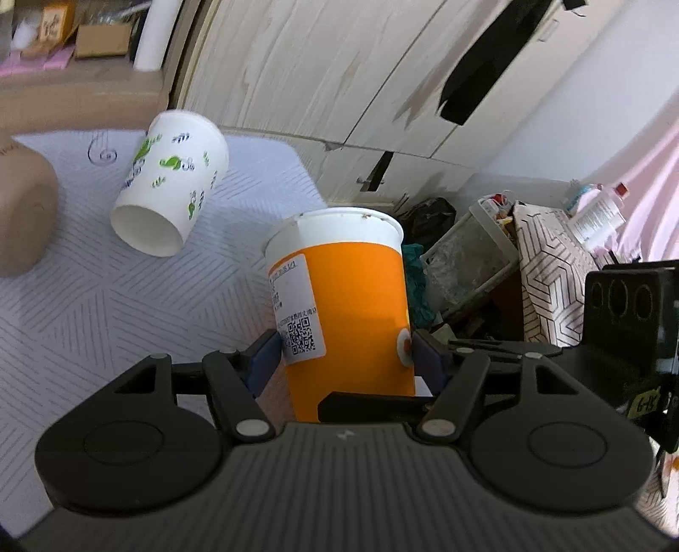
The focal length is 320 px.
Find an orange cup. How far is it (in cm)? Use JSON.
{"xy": [335, 263], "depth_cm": 14.6}
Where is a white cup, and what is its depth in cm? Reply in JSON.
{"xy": [180, 161], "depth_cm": 16.7}
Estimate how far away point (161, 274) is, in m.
0.181
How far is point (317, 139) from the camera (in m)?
0.651
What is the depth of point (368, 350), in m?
0.137
